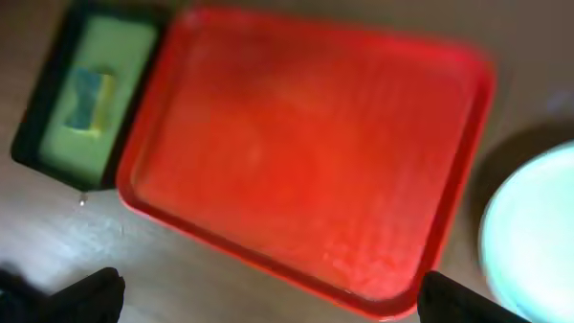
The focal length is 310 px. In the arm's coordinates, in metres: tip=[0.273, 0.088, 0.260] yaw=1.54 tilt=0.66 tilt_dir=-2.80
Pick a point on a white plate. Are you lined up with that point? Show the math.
White plate: pixel (530, 220)
Going straight down, the gripper lands at: (334, 244)
Offset right in the picture ≈ 0.186 m
Offset up in the picture ≈ 0.024 m
Picture right, in the arm's axes = (cos(yaw), sin(yaw)) = (cos(1.54), sin(1.54)) = (0.031, 1.000)
Picture up, in the arm's axes = (-sin(yaw), cos(yaw)) = (-1.000, 0.031)
Move = offset right · picture right + offset up · picture up = 0.186 · (0.031, 1.000) + 0.024 · (-1.000, 0.031) = (-0.018, 0.187) m
Target = tip + move = (0.273, 0.088) + (-0.018, 0.187) = (0.255, 0.275) m
Length of the move = √((-0.018)² + 0.187²) = 0.188 m
Lined up (within 0.02 m)? 0.188 ≥ 0.02, so no
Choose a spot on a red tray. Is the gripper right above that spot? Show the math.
Red tray: pixel (306, 130)
Going straight down, the gripper lands at: (334, 244)
Offset right in the picture ≈ -0.029 m
Offset up in the picture ≈ 0.134 m
Picture right, in the arm's axes = (cos(yaw), sin(yaw)) = (cos(1.54), sin(1.54)) = (0.031, 1.000)
Picture up, in the arm's axes = (-sin(yaw), cos(yaw)) = (-1.000, 0.031)
Move = offset right · picture right + offset up · picture up = -0.029 · (0.031, 1.000) + 0.134 · (-1.000, 0.031) = (-0.135, -0.025) m
Target = tip + move = (0.273, 0.088) + (-0.135, -0.025) = (0.138, 0.063) m
Length of the move = √((-0.135)² + (-0.025)²) = 0.137 m
Lined up (within 0.02 m)? 0.137 ≥ 0.02, so no
